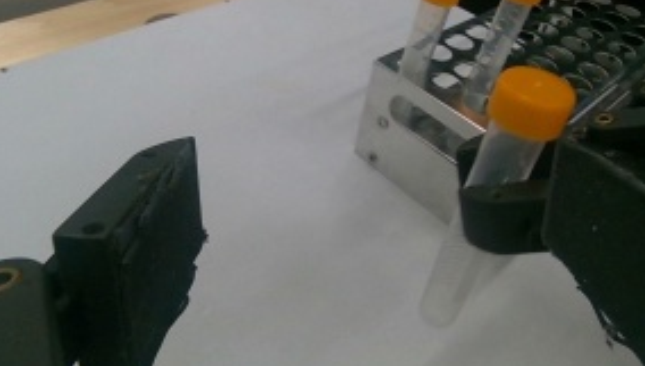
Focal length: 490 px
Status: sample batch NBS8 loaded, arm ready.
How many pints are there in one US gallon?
Eight pints
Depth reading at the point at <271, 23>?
441 millimetres
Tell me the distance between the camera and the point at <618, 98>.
330 millimetres
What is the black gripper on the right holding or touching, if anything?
A clear tube with an orange cap
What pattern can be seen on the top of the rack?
The top has rows of round holes in a regular grid.
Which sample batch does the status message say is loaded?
The loaded sample batch is NBS8.
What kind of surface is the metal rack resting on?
It is resting on a plain white surface.
